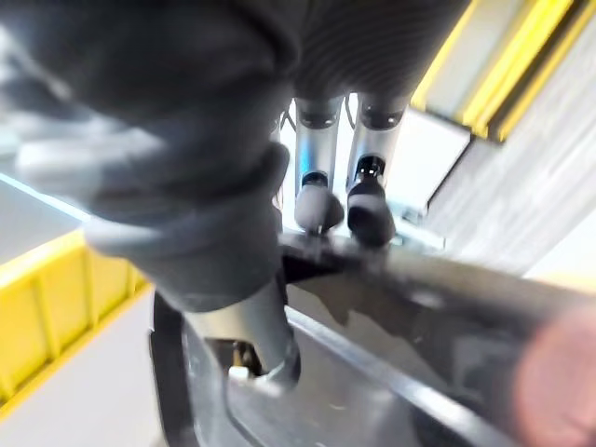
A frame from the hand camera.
depth at pixel (246, 218) = 7 centimetres.
pixel (325, 95) camera range = 7 centimetres.
depth at pixel (112, 221) = 6 centimetres.
pixel (112, 221) ↔ pixel (510, 247) distance = 143 centimetres.
which nearer pixel (210, 228) or pixel (339, 348) = Pixel (210, 228).
pixel (364, 350) distance to camera = 11 centimetres.
depth reading for pixel (510, 247) = 114 centimetres.
